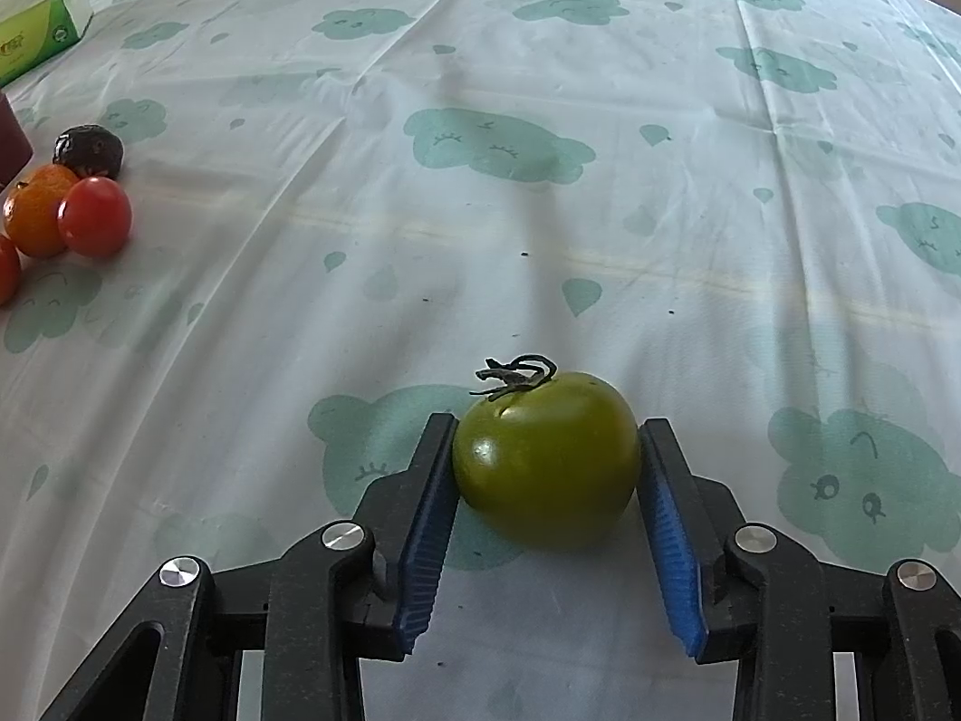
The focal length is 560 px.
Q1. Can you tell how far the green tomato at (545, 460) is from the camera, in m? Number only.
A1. 0.10

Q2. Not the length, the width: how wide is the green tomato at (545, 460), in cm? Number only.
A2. 4

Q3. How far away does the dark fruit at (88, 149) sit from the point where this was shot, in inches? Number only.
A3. 7

